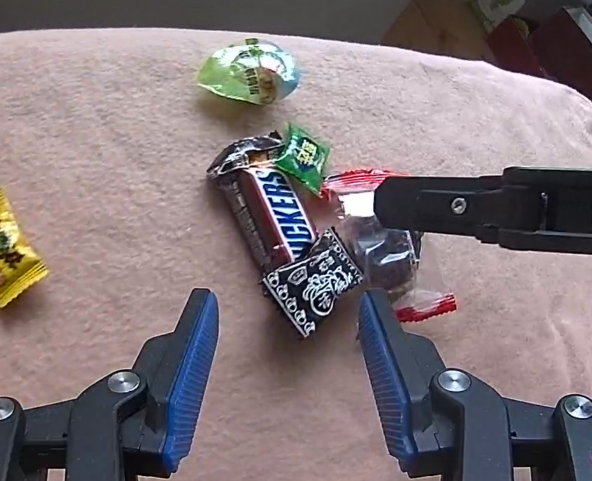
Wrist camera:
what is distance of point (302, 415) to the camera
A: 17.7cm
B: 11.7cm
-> A: 17.7cm
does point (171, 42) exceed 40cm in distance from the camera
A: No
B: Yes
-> A: No
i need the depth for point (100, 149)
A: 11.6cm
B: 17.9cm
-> B: 17.9cm
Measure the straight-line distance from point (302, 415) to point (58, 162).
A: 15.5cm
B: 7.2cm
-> A: 15.5cm
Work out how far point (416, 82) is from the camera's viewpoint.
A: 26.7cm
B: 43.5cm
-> A: 26.7cm
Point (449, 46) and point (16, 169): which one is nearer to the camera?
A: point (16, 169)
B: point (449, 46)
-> A: point (16, 169)
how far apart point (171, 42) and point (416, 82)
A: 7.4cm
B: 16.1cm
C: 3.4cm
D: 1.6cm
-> B: 16.1cm
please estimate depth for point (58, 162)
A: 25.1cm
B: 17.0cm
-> B: 17.0cm
